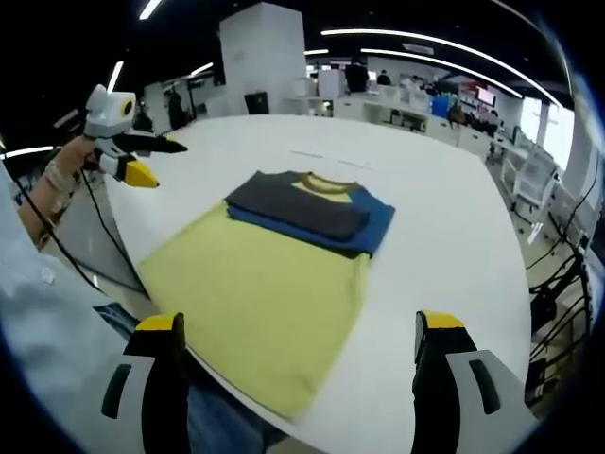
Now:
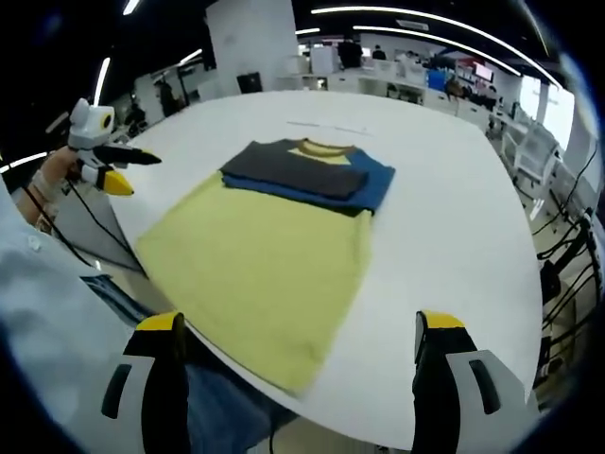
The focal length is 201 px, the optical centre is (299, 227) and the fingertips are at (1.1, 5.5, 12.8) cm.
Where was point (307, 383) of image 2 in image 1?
[302, 411]
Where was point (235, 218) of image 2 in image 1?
[238, 252]
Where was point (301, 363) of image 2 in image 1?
[296, 393]
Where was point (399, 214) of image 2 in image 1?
[396, 256]
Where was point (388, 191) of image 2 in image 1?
[388, 232]
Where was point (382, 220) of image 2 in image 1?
[380, 262]
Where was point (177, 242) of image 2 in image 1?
[180, 270]
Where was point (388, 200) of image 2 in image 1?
[386, 242]
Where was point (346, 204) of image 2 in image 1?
[346, 246]
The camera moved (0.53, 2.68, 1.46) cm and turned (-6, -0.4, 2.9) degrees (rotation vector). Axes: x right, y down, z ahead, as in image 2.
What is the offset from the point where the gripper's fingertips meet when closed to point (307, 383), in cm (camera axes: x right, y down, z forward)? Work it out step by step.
Match in image 1: (302, 411)
Lens distortion: too large to triangulate
Depth by eye: about 14.4 cm
Right of the camera: about 0.7 cm
Down from the camera: about 14.4 cm
Offset = (right, down, depth) - fingertips = (0.7, 14.4, 14.4) - (1.1, 5.5, 12.8) = (-0.4, 8.9, 1.6) cm
Would closing now pinch that exact spot? no
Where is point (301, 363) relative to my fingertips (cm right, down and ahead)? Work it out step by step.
Match in image 1: (296, 393)
Lens distortion: too large to triangulate
Depth by eye: about 15.9 cm
Right of the camera: about 0.2 cm
Down from the camera: about 12.9 cm
Offset = (right, down, depth) - fingertips = (0.2, 12.9, 15.9) - (1.1, 5.5, 12.8) = (-0.9, 7.4, 3.1) cm
Would closing now pinch that exact spot? no
